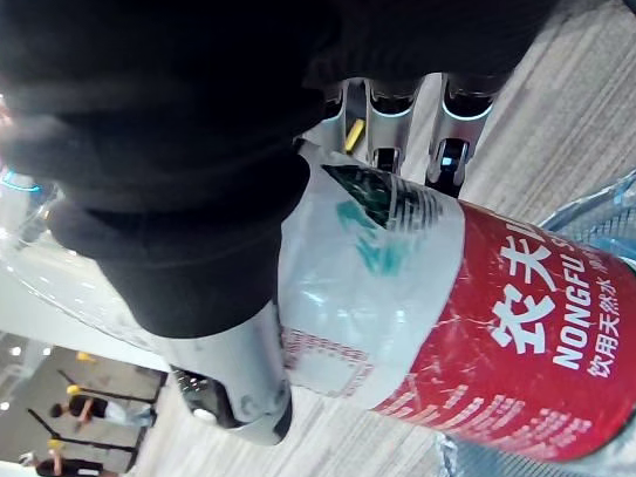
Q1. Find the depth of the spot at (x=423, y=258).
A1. around 8.4 cm

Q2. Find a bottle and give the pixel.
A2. (x=489, y=322)

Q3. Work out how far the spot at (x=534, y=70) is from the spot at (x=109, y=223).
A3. around 71.1 cm

